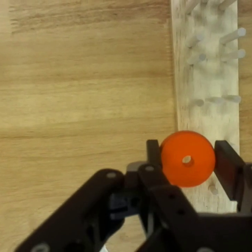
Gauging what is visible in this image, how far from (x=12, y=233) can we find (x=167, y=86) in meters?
0.202

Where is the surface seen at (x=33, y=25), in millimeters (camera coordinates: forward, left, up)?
(221, 77, 84)

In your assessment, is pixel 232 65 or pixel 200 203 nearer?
pixel 232 65

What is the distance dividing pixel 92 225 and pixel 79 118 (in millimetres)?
148

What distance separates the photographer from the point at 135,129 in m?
0.234

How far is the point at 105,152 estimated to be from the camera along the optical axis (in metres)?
0.238

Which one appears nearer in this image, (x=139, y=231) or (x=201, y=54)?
(x=201, y=54)

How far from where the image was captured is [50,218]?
92 millimetres

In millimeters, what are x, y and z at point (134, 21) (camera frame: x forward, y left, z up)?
(218, -7, 89)

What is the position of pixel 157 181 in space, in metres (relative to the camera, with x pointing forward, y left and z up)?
(0.113, -0.014, -0.025)

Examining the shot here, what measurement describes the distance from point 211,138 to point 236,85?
0.051 m

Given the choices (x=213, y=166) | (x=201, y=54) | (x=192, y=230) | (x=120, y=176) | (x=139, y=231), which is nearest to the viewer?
(x=192, y=230)

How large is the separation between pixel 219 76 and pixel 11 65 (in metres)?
0.178

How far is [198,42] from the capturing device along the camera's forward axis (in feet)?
0.691

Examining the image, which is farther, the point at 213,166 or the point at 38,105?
the point at 38,105

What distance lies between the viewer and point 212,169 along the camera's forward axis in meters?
0.158

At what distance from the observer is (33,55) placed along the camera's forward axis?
225 mm

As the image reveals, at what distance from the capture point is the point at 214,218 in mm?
92

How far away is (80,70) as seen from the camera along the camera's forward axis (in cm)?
22.6

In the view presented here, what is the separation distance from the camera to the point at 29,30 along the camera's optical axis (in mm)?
221

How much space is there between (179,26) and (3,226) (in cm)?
24.4

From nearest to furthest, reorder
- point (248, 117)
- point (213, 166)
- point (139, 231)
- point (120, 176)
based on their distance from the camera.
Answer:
point (120, 176)
point (213, 166)
point (248, 117)
point (139, 231)

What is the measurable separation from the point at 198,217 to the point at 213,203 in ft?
0.551
